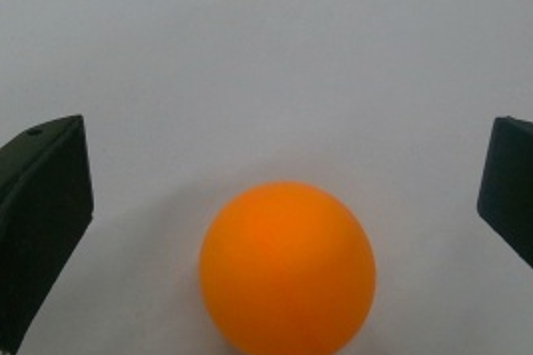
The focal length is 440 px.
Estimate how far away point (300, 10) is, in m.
0.17
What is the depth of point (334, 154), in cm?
14.1
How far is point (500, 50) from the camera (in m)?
0.17
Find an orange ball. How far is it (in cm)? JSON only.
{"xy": [288, 272], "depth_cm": 8.7}
